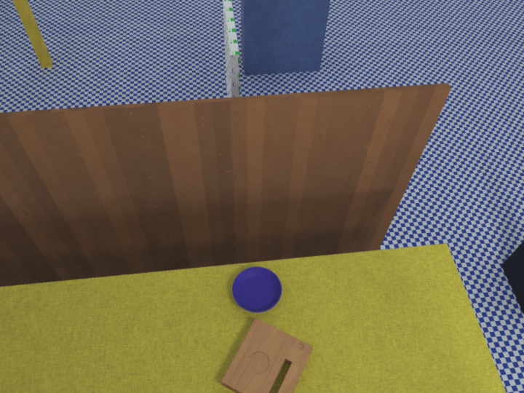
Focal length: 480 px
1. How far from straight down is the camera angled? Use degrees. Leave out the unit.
36
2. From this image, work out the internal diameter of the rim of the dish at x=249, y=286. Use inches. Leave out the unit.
4.2
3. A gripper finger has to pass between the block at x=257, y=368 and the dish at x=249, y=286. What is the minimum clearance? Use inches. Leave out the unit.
0.5
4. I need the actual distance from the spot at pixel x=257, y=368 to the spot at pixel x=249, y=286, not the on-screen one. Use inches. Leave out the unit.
7.5
